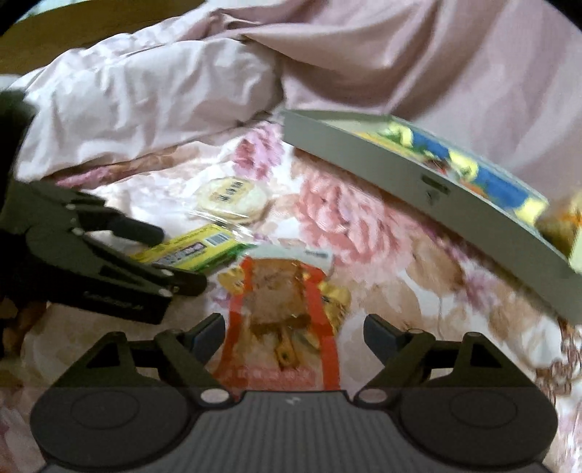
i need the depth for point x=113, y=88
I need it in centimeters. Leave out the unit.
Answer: 24.4
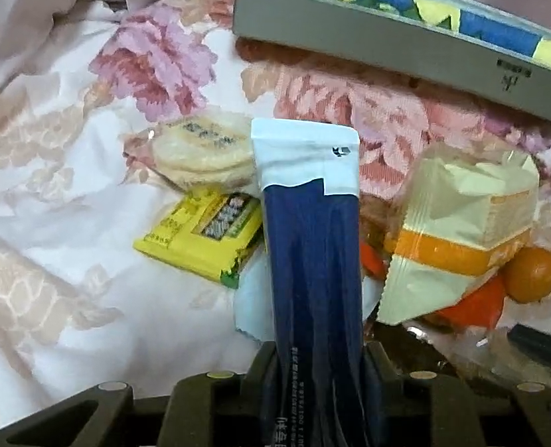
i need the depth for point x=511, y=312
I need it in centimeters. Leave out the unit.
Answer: 25.7
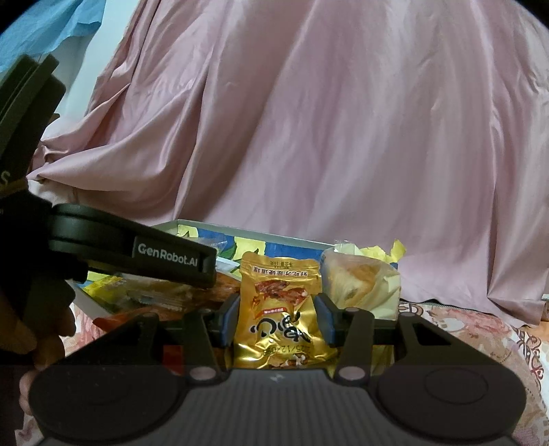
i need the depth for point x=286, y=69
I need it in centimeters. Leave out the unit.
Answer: 43.5
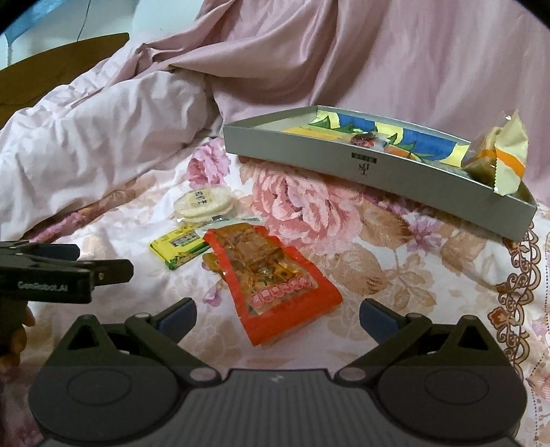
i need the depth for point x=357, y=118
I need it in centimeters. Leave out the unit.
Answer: 41.0
